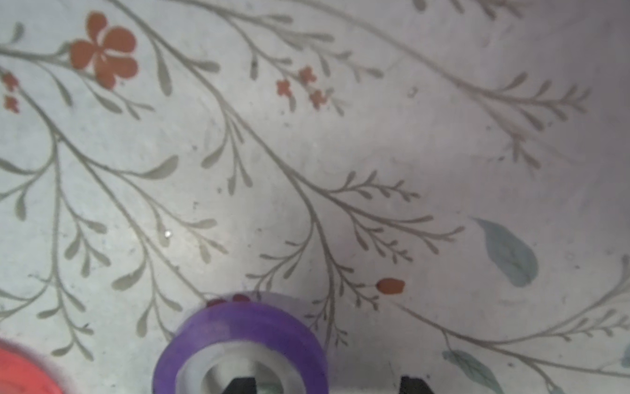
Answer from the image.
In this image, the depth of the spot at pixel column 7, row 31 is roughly 8.0 cm.
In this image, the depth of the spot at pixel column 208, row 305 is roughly 9.7 cm.
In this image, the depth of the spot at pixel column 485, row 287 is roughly 9.3 cm.
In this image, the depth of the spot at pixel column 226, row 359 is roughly 9.6 cm.
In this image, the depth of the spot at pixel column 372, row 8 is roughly 7.7 cm.
